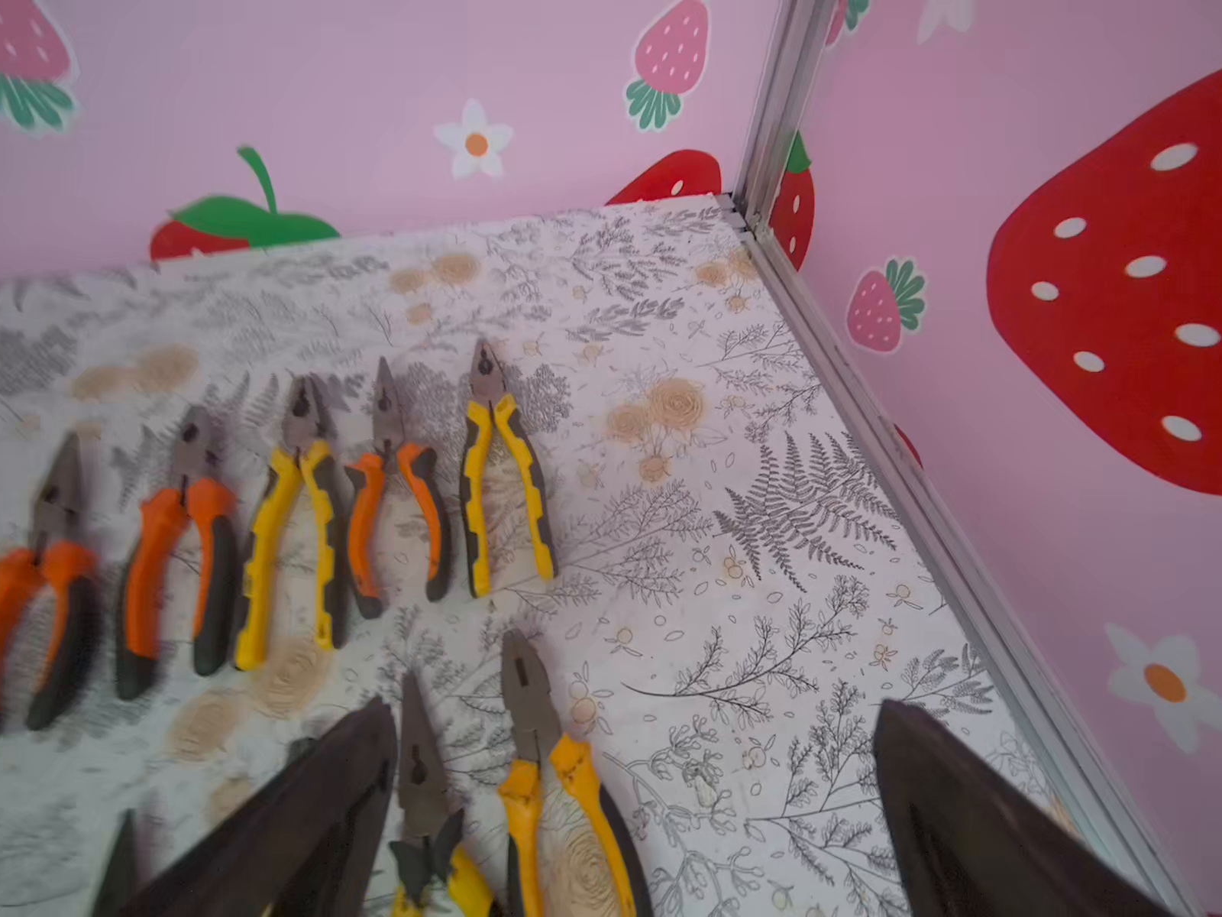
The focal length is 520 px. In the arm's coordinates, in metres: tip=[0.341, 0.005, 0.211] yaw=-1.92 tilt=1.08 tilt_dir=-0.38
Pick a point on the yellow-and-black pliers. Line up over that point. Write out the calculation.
Yellow-and-black pliers: at (305, 460)
Where the gripper would land: (602, 803)
Error right in the image ≈ -0.202 m
Error up in the image ≈ 0.173 m
Image right, in the arm's axes = (cos(yaw), sin(yaw)) = (cos(-1.92), sin(-1.92)) = (-0.342, -0.940)
Image up, in the arm's axes = (-sin(yaw), cos(yaw)) = (0.940, -0.342)
Move = error right × image right + error up × image up = -0.202 × (-0.342, -0.940) + 0.173 × (0.940, -0.342) = (0.232, 0.131) m
Goal = tip + move = (0.341, 0.005) + (0.232, 0.131) = (0.573, 0.136) m
Distance to move = √(0.232² + 0.131²) = 0.266 m
Lined up to begin with (within 0.02 m)? 0.266 ≥ 0.02, so no
